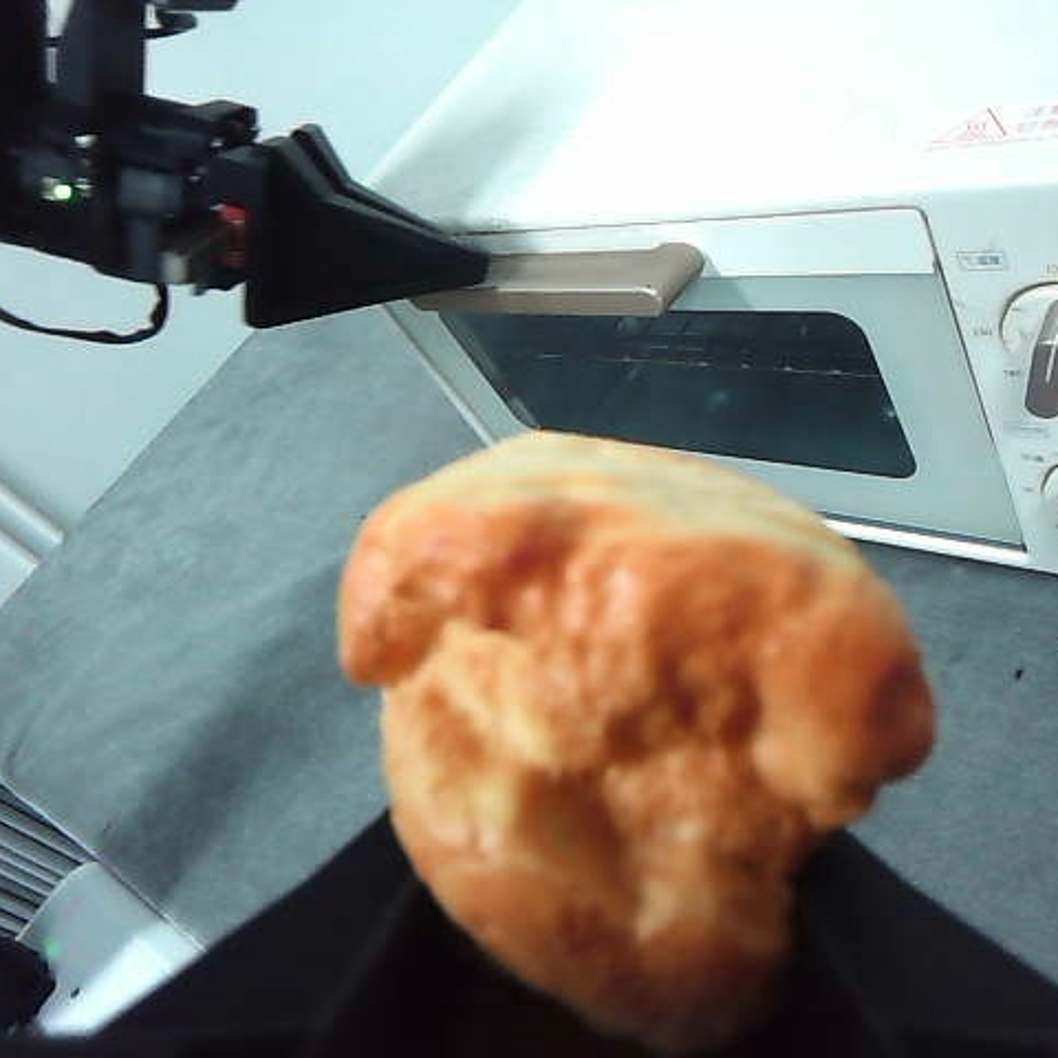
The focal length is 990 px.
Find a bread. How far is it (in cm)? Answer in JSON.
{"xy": [651, 677], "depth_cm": 7.6}
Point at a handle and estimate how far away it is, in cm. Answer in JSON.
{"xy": [607, 281], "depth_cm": 34.0}
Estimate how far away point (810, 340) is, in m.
0.352
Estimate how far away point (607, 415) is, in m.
0.478
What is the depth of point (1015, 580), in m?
0.416
